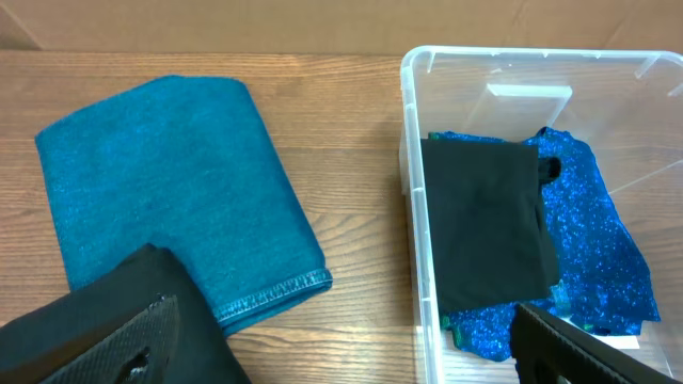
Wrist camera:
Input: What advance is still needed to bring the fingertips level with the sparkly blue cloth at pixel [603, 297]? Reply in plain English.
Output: The remaining forward travel before the fingers are even with the sparkly blue cloth at pixel [603, 297] is 177 mm.
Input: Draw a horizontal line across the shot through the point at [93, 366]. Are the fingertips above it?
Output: Yes.
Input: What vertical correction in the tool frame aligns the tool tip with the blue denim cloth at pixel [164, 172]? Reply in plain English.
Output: The gripper's vertical error to the blue denim cloth at pixel [164, 172], expressed in its own frame, is 65 mm down.
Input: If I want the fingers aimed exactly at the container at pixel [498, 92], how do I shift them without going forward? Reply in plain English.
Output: To point right at the container at pixel [498, 92], I need to shift 160 mm right and 9 mm up.
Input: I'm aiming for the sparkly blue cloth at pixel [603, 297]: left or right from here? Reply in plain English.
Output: To center on the sparkly blue cloth at pixel [603, 297], the arm must translate right.
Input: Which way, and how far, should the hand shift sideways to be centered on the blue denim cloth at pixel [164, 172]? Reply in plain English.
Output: The lateral shift required before the jaws line up with the blue denim cloth at pixel [164, 172] is 183 mm left.
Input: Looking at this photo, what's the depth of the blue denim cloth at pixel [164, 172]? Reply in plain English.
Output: The photo places the blue denim cloth at pixel [164, 172] at a depth of 355 mm.
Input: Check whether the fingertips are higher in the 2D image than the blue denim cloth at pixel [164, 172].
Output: No.
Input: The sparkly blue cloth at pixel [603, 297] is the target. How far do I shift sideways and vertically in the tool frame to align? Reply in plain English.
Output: To line the gripper up with the sparkly blue cloth at pixel [603, 297] in its own frame, it should move 246 mm right and 158 mm down.
